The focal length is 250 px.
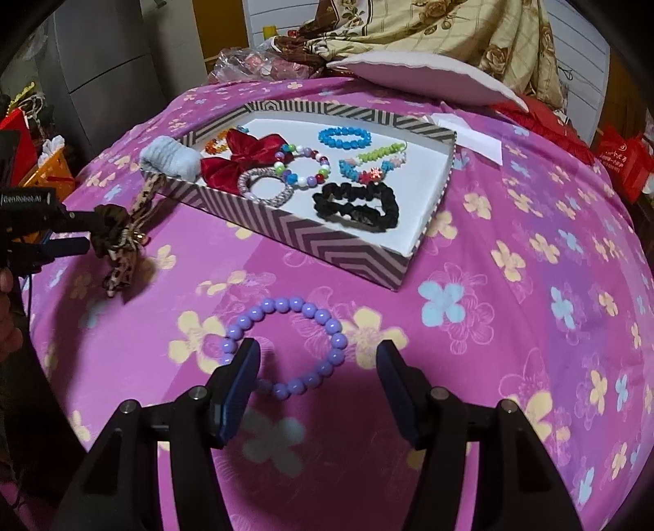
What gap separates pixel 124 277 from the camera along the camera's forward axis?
166 millimetres

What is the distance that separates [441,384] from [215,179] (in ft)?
0.84

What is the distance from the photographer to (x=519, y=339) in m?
0.12

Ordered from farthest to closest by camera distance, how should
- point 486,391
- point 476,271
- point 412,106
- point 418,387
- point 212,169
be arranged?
point 412,106 > point 212,169 > point 476,271 > point 486,391 > point 418,387

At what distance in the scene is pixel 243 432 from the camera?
0.12 m

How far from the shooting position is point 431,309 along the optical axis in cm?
14.8

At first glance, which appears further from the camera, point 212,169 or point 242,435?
point 212,169

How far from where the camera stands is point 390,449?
10.5cm

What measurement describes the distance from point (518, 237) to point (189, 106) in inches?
31.28

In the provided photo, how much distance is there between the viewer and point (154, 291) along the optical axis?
6.83 inches

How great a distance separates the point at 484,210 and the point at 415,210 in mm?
77

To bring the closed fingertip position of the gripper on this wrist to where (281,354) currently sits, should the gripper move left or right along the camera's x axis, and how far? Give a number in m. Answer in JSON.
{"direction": "left", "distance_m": 0.021}

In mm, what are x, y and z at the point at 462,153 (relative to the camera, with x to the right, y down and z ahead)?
(189, -162, 252)

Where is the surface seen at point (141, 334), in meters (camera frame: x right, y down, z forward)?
(-0.130, 0.041, 0.151)

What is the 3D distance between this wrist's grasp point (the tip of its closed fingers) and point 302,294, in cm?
4.4

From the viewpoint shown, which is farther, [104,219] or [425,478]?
[104,219]

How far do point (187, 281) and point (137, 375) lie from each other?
82mm

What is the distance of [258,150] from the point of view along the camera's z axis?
0.25 metres

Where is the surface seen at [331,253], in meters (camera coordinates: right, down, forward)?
(0.010, -0.016, 0.160)

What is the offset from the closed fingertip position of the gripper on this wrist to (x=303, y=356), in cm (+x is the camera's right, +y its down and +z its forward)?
(-0.8, 0.8, 0.9)

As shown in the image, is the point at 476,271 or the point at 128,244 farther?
the point at 128,244

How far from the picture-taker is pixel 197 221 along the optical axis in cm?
21.6

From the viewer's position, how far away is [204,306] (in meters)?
0.16

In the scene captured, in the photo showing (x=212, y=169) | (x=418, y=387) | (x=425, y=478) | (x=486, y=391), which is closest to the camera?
(x=425, y=478)

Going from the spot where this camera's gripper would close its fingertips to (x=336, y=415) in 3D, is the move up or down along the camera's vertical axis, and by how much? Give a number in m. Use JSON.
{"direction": "down", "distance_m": 0.035}

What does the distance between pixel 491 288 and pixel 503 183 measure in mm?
189

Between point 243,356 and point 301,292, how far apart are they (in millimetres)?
72
